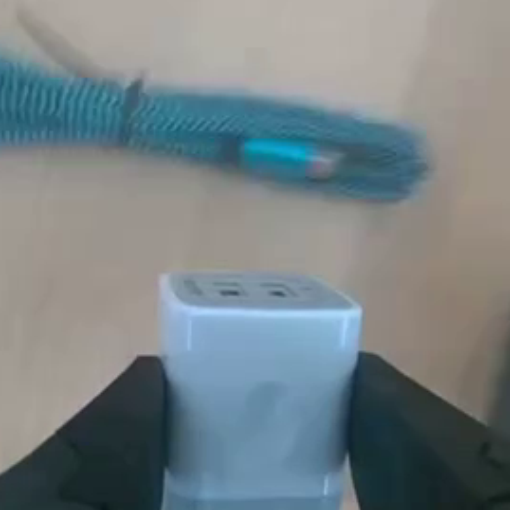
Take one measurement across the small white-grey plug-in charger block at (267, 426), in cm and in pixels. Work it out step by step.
Real span: about 2.7 cm
Edge pixels: (171, 426), (346, 426)
Span in the image = 346 - 171 = 175 px
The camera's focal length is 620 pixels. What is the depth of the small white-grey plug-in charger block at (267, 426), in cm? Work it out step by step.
Depth = focal length * real span / span in the image = 620 * 2.7 / 175 = 9.6 cm
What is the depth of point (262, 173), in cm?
17.7
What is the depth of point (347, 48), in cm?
17.4
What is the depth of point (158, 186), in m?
0.18
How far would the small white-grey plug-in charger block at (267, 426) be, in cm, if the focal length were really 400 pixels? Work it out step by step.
Depth = focal length * real span / span in the image = 400 * 2.7 / 175 = 6.2 cm
